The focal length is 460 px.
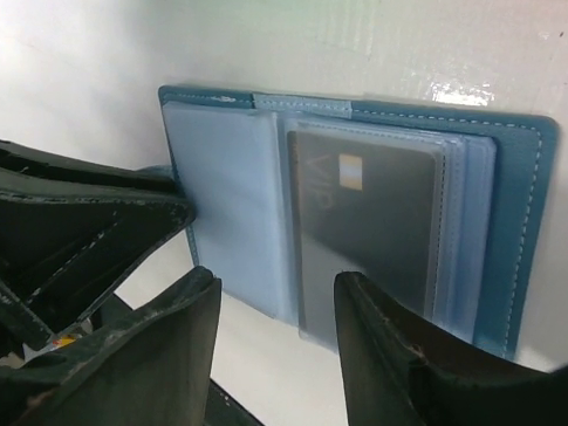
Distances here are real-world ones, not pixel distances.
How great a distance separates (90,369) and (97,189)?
0.140 metres

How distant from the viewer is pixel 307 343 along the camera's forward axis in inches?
8.24

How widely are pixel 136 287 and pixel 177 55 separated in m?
0.177

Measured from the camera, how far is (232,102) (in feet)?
0.582

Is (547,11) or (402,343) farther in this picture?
(547,11)

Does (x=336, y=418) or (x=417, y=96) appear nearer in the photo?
(x=417, y=96)

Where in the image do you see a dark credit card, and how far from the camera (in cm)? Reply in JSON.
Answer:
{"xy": [375, 217], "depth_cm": 14.8}

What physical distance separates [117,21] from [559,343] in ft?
0.716

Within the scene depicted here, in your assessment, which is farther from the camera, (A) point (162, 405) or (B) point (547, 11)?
(B) point (547, 11)

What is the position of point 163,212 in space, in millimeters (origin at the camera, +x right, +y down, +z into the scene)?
(-54, 0, 206)

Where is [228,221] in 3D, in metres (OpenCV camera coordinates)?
(-0.024, 0.004, 0.201)

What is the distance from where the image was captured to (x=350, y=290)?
0.399 ft

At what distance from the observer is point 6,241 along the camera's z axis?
169 mm

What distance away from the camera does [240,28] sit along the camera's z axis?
0.166 metres

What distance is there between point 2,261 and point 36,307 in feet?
0.074

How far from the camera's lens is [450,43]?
0.121 meters

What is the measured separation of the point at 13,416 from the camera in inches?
1.70

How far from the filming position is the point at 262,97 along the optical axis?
0.558 feet
